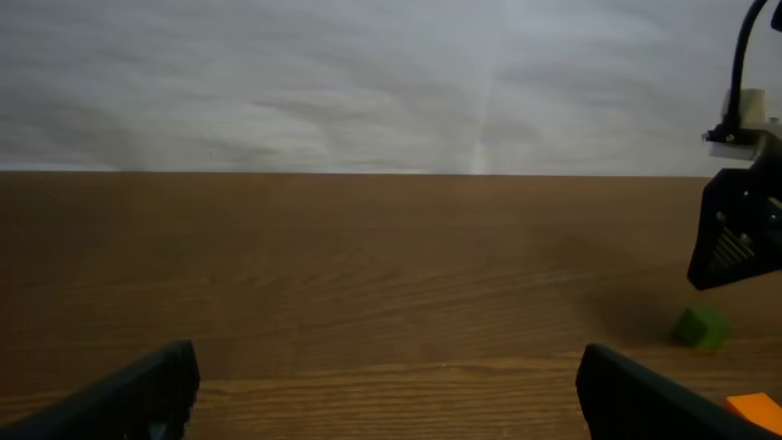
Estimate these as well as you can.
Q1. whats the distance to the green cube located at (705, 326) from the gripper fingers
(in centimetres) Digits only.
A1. 38.2

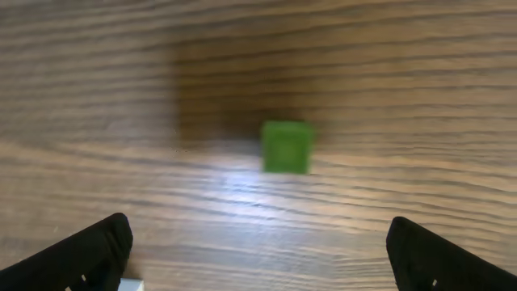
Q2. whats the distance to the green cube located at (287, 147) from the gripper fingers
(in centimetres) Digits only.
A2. 5.8

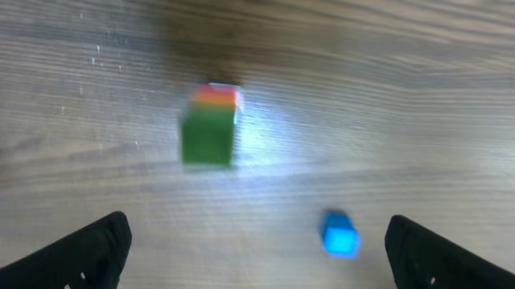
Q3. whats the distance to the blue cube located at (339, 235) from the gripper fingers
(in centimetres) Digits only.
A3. 17.3

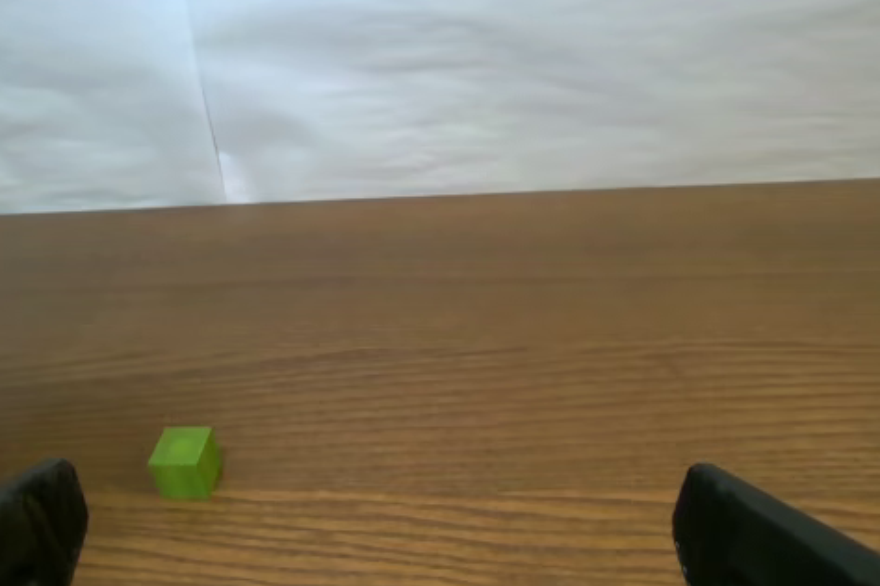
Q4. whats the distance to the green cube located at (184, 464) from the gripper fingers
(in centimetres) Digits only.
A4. 23.7

